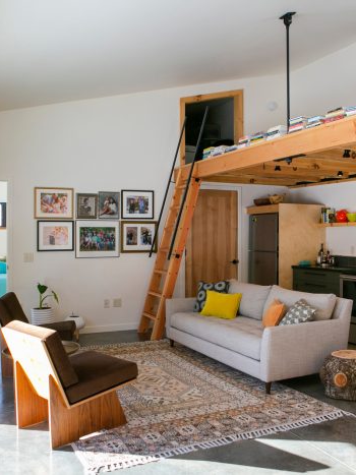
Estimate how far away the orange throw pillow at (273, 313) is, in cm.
443.0
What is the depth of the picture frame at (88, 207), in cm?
639.8
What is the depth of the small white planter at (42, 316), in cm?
580.9
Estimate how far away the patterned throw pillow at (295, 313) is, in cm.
428.5
